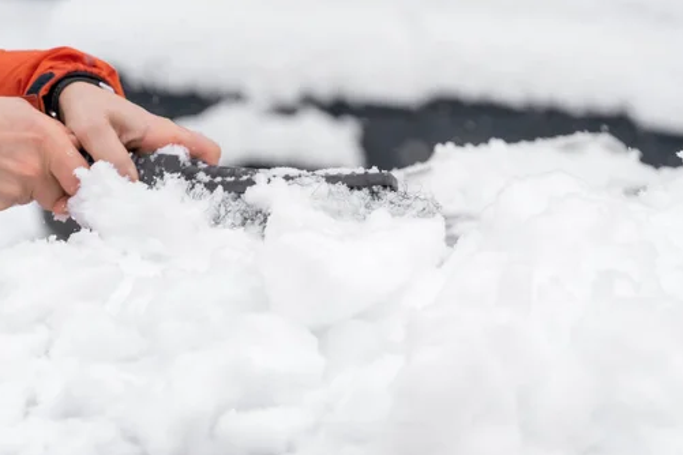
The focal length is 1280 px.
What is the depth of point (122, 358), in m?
0.907
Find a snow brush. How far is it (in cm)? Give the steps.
Position in the image: (240, 180)
Endpoints: (47, 213), (439, 207)
Size in the image = √((439 - 47)² + (213 - 207)²) = 392 px
Real size ≈ 33.1 cm
Distance from the camera = focal length · real size / size in the image = 1280 · 33.1 / 392 = 108.1 cm
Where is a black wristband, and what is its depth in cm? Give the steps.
Position in the image: (63, 85)
Endpoints: (44, 105), (97, 75)
Size in the image = √((97 - 44)² + (105 - 75)²) = 61 px
Real size ≈ 6.3 cm
Distance from the camera = focal length · real size / size in the image = 1280 · 6.3 / 61 = 132.2 cm
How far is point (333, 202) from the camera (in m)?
1.053
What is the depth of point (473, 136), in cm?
161.9
